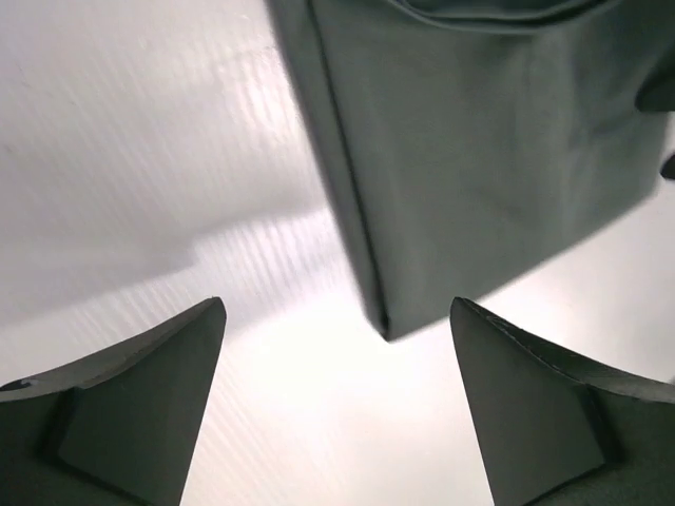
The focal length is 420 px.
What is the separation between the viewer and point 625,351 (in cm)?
39.0

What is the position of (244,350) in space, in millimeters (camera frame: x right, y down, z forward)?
(-46, 43, 196)

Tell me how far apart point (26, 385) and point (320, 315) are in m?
0.142

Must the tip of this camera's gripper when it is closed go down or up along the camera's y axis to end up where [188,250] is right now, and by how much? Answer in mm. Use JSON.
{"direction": "up", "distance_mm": 21}

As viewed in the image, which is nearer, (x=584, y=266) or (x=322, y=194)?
(x=322, y=194)

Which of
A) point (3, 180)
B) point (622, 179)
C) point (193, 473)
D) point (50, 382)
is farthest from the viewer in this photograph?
point (622, 179)

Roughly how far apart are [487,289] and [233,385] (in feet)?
0.527

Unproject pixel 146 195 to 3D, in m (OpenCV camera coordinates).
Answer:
(-0.071, -0.023, 0.151)

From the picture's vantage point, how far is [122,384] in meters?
0.082

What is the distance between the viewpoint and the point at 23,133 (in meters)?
0.128

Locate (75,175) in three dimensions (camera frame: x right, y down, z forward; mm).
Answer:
(-90, -29, 139)

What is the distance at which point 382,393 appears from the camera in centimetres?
25.3

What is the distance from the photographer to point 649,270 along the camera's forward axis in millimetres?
345

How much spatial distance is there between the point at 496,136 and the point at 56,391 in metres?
0.209

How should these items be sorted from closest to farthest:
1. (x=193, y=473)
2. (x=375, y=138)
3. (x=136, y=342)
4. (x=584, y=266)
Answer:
(x=136, y=342)
(x=375, y=138)
(x=193, y=473)
(x=584, y=266)

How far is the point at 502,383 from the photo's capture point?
0.336 ft

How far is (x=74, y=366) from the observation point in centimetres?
8.7

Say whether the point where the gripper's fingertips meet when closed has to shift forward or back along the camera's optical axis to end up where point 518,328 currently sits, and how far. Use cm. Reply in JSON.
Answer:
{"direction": "back", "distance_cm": 3.9}

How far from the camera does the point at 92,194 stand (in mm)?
143

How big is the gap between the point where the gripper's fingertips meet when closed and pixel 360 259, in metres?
0.058

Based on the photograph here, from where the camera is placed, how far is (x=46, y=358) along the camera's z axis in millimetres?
158

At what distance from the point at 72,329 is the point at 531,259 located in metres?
0.252

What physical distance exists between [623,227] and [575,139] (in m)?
0.108

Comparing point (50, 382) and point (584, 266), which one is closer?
point (50, 382)

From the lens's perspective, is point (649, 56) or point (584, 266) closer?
point (649, 56)

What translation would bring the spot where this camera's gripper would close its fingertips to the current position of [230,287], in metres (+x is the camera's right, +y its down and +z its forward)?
(-0.046, -0.005, 0.030)

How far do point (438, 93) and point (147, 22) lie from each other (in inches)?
4.70
